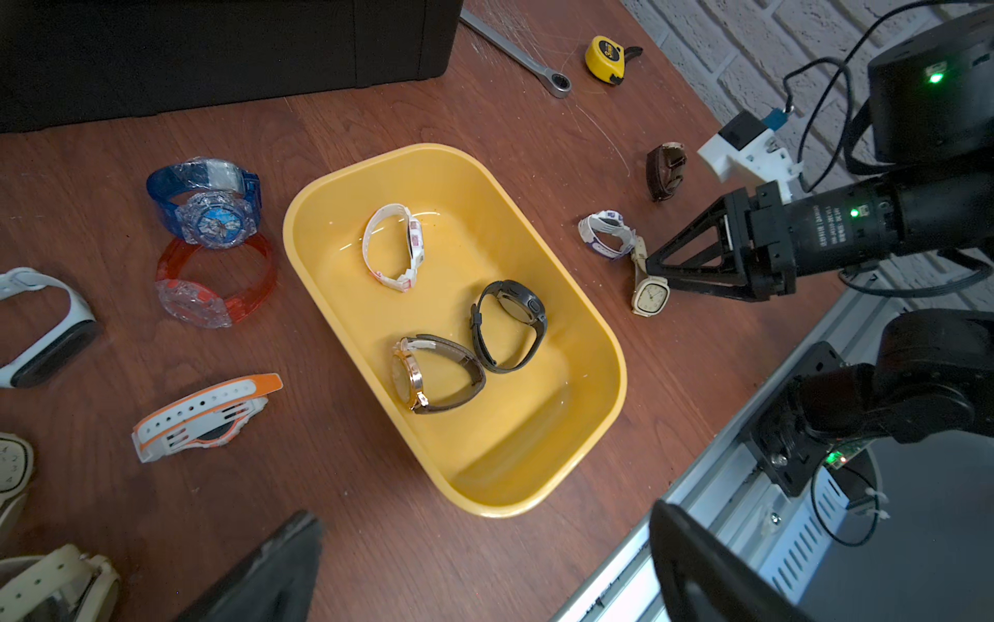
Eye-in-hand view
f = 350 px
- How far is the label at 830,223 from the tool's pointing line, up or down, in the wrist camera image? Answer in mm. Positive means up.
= +29
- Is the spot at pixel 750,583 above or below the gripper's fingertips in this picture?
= below
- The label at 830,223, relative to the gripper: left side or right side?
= right
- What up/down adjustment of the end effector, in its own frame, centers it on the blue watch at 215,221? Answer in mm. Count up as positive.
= +36
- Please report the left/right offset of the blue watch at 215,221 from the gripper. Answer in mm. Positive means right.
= -182
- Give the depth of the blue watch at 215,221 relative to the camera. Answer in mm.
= 229
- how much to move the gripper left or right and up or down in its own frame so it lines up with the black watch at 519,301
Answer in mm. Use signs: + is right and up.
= +23, -31
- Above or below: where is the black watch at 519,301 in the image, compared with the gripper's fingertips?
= above
